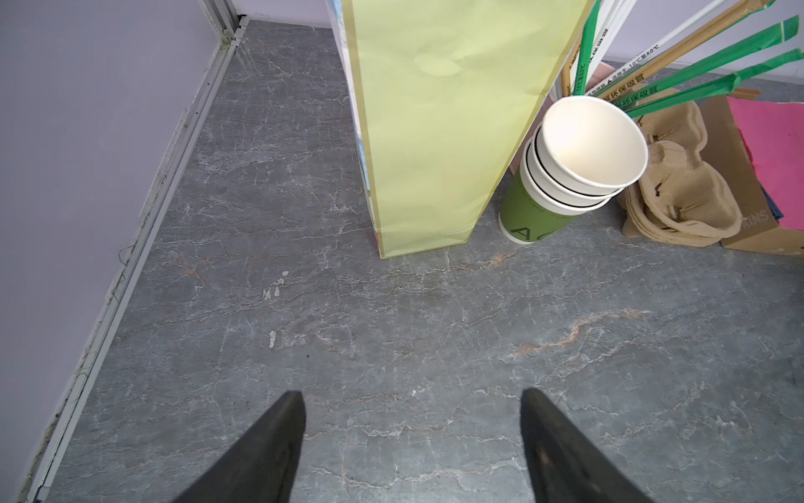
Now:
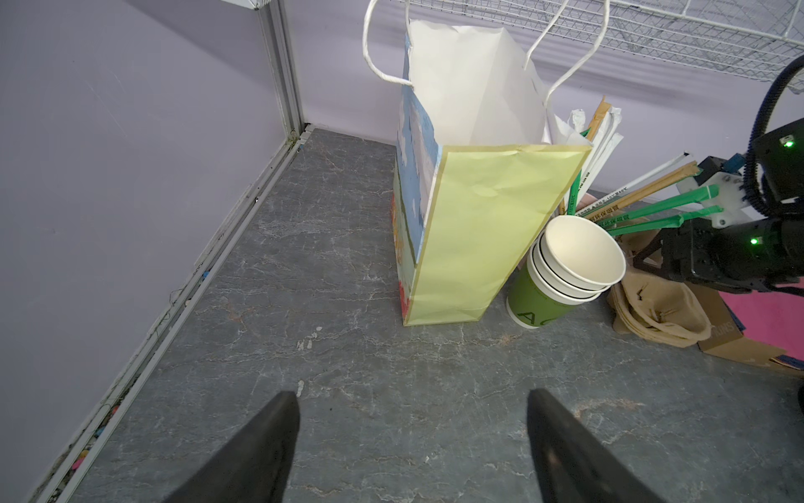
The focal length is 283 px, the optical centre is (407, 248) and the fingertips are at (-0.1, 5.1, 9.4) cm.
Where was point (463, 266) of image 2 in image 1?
[431, 186]
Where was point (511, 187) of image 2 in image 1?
[481, 52]
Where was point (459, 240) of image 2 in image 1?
[417, 153]
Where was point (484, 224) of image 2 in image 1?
[448, 123]
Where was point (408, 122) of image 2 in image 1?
out of view
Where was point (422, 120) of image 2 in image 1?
out of view
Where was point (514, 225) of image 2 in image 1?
[494, 118]
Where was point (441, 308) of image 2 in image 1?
[418, 236]
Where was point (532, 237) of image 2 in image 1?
[522, 133]
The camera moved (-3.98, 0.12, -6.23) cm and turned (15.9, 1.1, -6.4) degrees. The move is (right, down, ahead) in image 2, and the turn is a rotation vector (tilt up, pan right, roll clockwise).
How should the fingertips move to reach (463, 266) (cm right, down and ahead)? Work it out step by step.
Same point in image 1: (431, 186)
Lens distortion: small
With the camera's turn undone = (431, 186) rotated by (-15.9, -1.1, 6.4) degrees = (427, 268)
Disparity in x = 427 − 463 = -36 px
Pixels from centre = 427 − 407 = 20 px
Depth = (focal length × move right − pixels from centre × move ahead) ÷ disparity = (283 × (-3.98) − 20 × (-6.23)) ÷ (-36) = (-1126.34 − (-124.6)) ÷ (-36) = -1001.74 ÷ (-36) = 27.8 cm
Right of the camera = (x − centre x) × depth ÷ focal length = (463 − 407) × 27.8 ÷ 283 = 5.5 cm
Down from the camera = (y − centre y) × depth ÷ focal length = (266 − 248) × 27.8 ÷ 283 = 1.8 cm
Offset = (right, down, depth) − fingertips = (5.5, 1.8, 27.8) − (-0.1, 5.1, 9.4) = (5.6, -3.3, 18.4) cm
Between the fingers? no
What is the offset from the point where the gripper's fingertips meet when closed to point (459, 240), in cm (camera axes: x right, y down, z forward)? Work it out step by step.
Same point in image 1: (417, 153)
Lens distortion: small
With the camera's turn undone = (417, 153) rotated by (-15.9, -1.1, 6.4) degrees = (417, 236)
Disparity in x = 417 − 459 = -42 px
Pixels from centre = 417 − 407 = 10 px
Depth = (focal length × move right − pixels from centre × move ahead) ÷ disparity = (283 × (-3.98) − 10 × (-6.23)) ÷ (-42) = (-1126.34 − (-62.3)) ÷ (-42) = -1064.04 ÷ (-42) = 25.3 cm
Right of the camera = (x − centre x) × depth ÷ focal length = (459 − 407) × 25.3 ÷ 283 = 4.6 cm
Down from the camera = (y − centre y) × depth ÷ focal length = (240 − 248) × 25.3 ÷ 283 = -0.7 cm
Offset = (right, down, depth) − fingertips = (4.6, -0.7, 25.3) − (-0.1, 5.1, 9.4) = (4.7, -5.8, 15.9) cm
Between the fingers? no
